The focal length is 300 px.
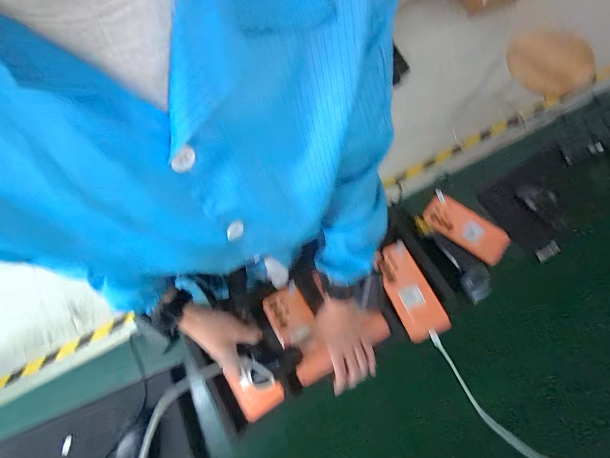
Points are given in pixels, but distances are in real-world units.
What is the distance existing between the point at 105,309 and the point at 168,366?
99.5 cm

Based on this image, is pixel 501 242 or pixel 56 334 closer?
pixel 501 242

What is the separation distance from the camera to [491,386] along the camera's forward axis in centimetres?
69.5

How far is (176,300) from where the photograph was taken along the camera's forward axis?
426 mm

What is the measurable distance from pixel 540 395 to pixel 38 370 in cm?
181.1

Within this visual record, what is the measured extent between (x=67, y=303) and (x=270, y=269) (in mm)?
1365

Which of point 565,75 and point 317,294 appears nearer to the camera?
point 317,294

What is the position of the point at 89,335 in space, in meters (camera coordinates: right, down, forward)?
(-0.977, 0.480, 1.342)

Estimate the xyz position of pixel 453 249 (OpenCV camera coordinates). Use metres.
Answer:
(0.304, 0.042, 0.606)

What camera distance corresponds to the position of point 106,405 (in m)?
0.61

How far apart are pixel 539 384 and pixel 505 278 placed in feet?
0.74

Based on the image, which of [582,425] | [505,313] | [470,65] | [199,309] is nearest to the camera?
[199,309]

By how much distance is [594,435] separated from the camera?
1.766 feet

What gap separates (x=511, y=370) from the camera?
67.0cm

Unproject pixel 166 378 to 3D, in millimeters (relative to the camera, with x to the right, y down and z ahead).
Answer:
(-273, 294, 583)

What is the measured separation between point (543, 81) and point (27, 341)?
2409 millimetres

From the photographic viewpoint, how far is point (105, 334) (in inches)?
51.72

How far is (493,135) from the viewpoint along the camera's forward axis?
1.45 meters

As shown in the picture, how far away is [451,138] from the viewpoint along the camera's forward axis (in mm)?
1501

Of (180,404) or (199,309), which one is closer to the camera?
(199,309)

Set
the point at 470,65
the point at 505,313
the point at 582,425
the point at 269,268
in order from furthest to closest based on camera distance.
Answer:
1. the point at 470,65
2. the point at 505,313
3. the point at 582,425
4. the point at 269,268

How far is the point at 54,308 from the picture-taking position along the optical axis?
138.2cm

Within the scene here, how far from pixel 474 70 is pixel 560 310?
1.38 metres
